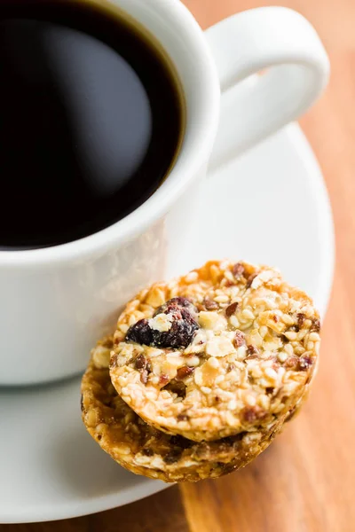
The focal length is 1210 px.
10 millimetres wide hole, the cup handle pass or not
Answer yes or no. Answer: No.
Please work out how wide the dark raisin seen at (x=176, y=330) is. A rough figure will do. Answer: Something like 11 millimetres.
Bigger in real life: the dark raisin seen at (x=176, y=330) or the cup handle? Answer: The cup handle wins.
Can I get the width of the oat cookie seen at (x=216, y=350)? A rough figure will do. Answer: Maybe 49 millimetres.
